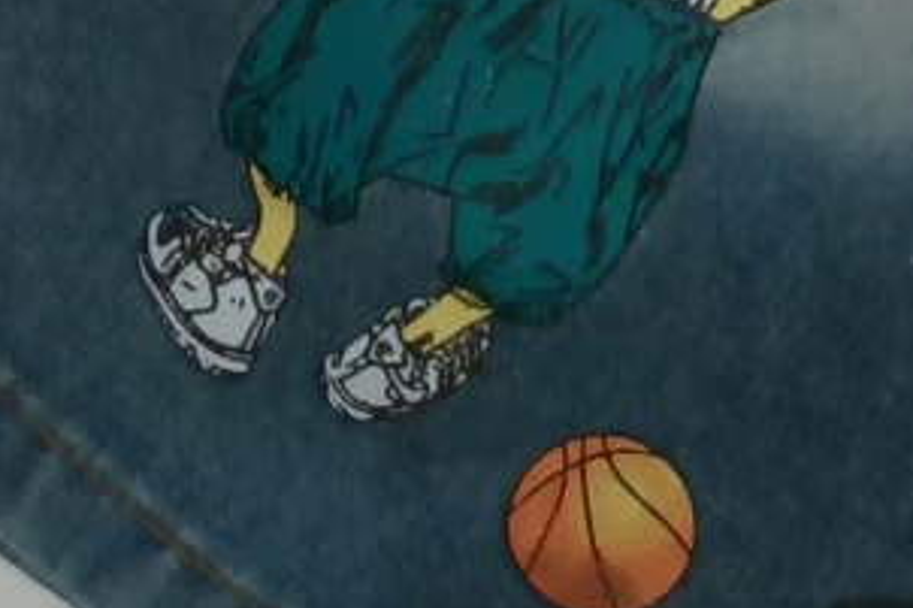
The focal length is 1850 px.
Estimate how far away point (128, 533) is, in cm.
27.5
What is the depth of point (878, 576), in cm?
27.9
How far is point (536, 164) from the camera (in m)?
0.274
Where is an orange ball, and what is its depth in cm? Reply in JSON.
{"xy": [600, 512], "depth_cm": 27.8}
